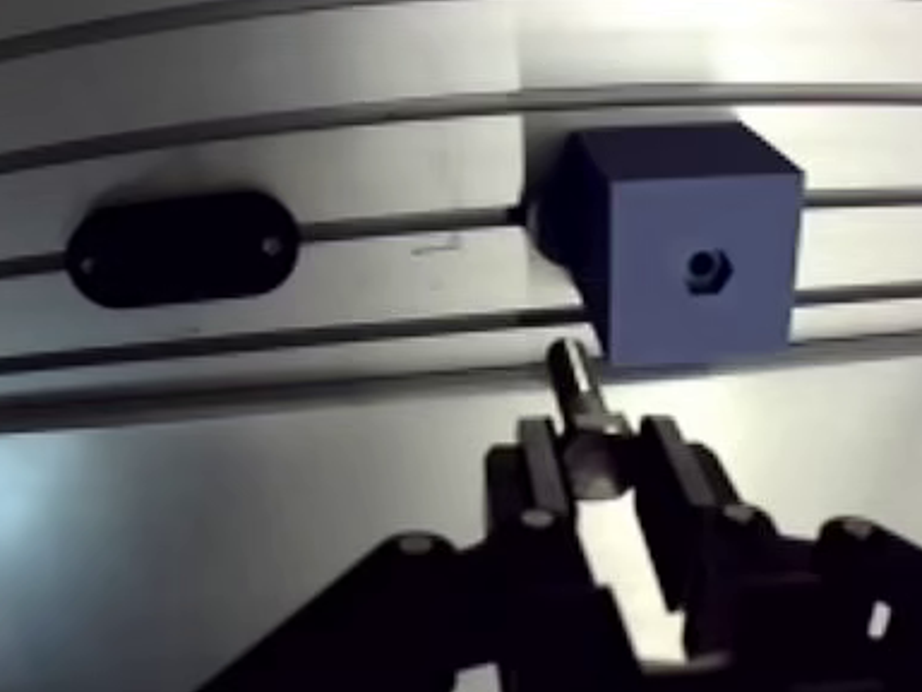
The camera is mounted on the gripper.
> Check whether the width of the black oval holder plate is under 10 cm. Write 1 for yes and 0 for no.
1
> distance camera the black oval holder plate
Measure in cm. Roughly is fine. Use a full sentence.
In camera coordinates, the black oval holder plate has a depth of 38 cm.
